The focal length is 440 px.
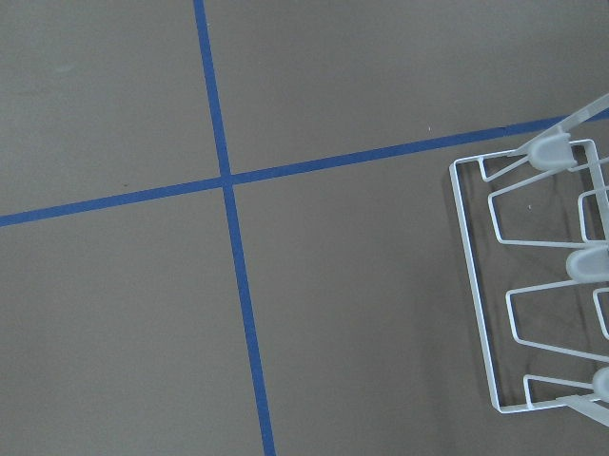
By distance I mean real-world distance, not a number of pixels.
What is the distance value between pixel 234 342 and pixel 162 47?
11.85 inches

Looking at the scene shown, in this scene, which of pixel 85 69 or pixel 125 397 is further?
pixel 85 69

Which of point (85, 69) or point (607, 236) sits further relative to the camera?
point (85, 69)

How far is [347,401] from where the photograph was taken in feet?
1.320

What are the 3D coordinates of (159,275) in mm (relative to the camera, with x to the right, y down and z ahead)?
(-138, 43, 421)

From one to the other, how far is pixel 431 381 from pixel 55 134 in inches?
17.04

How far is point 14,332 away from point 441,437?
0.410 m

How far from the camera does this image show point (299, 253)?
41.7 cm

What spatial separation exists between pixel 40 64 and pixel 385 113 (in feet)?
1.154

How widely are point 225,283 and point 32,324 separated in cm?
19.0

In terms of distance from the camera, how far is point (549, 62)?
42.7 cm

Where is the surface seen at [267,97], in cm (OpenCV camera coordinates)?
(-3.6, -13.0, 43.4)

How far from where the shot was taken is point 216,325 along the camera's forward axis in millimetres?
414

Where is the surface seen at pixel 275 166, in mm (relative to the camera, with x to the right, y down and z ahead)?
(-28, -61, 427)

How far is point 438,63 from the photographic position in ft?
1.414

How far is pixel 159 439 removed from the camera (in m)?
0.406

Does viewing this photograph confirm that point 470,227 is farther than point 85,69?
No

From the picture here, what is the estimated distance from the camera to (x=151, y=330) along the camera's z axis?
416mm

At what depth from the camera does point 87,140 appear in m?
0.437

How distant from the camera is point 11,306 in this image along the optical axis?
0.424 meters

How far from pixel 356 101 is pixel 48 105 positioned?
1.010 feet
